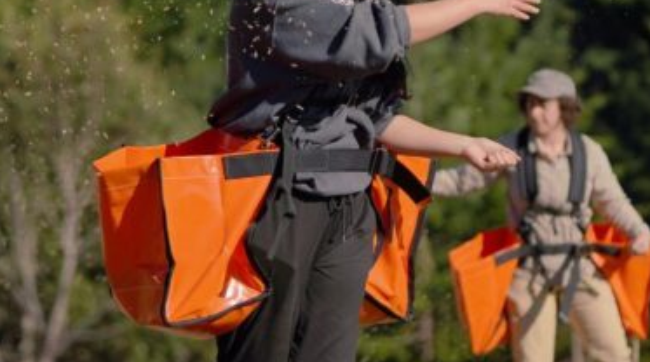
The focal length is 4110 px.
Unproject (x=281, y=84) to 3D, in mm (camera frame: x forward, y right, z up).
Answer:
(9849, -105, 232)

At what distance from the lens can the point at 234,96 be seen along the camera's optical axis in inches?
392

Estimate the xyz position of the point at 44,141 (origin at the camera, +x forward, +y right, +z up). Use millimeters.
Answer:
(66461, -4544, 635)

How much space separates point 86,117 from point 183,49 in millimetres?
10575

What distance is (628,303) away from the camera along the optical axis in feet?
58.5

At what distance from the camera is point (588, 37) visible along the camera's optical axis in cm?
7034

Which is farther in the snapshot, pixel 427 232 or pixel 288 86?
pixel 427 232

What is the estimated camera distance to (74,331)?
243 ft

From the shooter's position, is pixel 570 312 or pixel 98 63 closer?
pixel 570 312

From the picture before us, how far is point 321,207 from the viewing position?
995cm

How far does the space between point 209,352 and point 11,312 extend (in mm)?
4618

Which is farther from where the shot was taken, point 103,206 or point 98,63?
point 98,63

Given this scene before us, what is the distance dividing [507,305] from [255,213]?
7867 mm

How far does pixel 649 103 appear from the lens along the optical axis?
7045 centimetres

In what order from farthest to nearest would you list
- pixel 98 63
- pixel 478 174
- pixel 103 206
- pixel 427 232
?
pixel 98 63 → pixel 427 232 → pixel 478 174 → pixel 103 206

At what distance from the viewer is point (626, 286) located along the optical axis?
17805mm

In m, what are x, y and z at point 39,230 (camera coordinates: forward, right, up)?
(71.73, -5.00, -0.87)

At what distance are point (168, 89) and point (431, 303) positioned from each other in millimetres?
17545

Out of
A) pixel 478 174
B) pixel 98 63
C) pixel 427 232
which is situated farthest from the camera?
pixel 98 63

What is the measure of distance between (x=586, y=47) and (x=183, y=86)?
8171mm

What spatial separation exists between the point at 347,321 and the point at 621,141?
200ft

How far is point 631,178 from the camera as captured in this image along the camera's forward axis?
69.6 metres

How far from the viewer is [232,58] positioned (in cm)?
998
